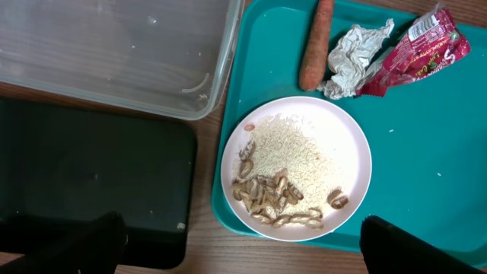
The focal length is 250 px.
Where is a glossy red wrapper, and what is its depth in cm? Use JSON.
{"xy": [434, 45], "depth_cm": 27.2}
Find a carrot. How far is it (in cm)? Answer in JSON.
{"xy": [313, 65], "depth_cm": 27.4}
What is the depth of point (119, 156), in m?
0.314
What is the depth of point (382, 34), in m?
0.261
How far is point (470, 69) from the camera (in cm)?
30.8
